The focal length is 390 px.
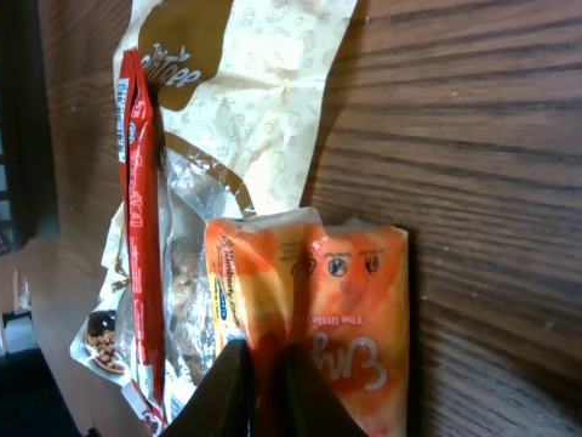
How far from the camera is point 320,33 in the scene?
106 millimetres

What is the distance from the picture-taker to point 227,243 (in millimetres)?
91

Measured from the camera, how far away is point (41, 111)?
407mm

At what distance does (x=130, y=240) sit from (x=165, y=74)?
0.065 metres

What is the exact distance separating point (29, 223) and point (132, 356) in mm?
315

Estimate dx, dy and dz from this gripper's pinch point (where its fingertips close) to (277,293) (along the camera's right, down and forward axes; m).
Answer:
(0.002, -0.018, -0.006)

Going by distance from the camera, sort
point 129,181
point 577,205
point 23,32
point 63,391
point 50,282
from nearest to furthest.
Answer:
1. point 577,205
2. point 129,181
3. point 23,32
4. point 50,282
5. point 63,391

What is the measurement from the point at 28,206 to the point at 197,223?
0.363 meters

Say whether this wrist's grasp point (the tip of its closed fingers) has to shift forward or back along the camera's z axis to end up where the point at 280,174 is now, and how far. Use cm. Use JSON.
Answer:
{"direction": "forward", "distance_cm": 3.1}

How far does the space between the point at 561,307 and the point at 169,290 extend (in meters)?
0.125

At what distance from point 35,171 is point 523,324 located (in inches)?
18.25

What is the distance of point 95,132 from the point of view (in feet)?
0.973

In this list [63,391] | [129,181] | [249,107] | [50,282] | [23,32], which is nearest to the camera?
[249,107]

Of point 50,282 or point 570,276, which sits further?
point 50,282

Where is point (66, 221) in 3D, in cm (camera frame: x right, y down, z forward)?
(-24.1, 0.3, 40.6)

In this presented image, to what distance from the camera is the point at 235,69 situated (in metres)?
0.123

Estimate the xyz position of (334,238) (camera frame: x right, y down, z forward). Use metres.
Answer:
(0.010, 0.005, 0.093)

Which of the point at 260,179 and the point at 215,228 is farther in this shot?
the point at 260,179

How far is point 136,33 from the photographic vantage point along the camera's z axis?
0.176 metres

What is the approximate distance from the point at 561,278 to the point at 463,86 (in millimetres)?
46

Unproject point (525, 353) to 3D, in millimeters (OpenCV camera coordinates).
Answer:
(51, 30, 88)

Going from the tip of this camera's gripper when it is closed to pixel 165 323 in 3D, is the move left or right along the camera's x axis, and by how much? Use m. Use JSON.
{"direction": "left", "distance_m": 0.046}

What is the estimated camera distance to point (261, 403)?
8.5cm

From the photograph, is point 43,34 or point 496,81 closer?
point 496,81

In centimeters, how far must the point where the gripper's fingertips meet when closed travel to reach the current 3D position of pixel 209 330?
6.1

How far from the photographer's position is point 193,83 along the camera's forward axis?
0.130 metres

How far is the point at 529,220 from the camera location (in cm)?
8.5
